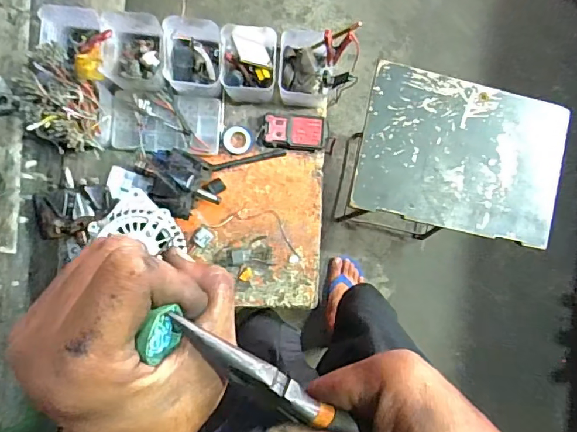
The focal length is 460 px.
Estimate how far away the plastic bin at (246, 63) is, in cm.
78.7
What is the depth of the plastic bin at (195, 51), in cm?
77.5
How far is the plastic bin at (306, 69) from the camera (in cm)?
80.2
